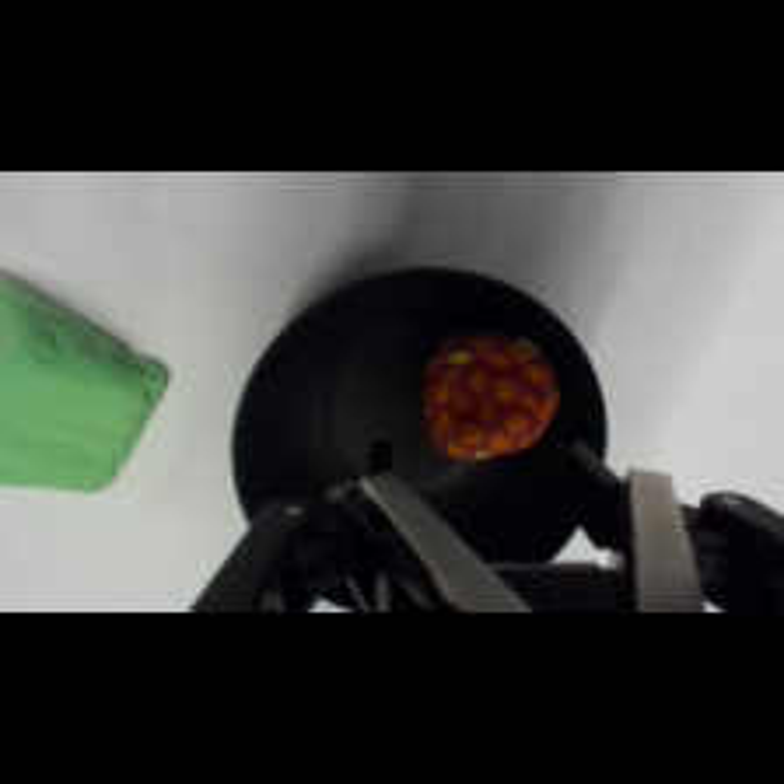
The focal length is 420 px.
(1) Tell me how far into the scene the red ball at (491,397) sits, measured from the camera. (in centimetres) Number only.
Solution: 19.2
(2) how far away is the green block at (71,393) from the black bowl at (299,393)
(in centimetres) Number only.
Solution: 10.4
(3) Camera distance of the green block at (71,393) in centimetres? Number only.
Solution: 19.9
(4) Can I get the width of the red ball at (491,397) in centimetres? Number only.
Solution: 6.2
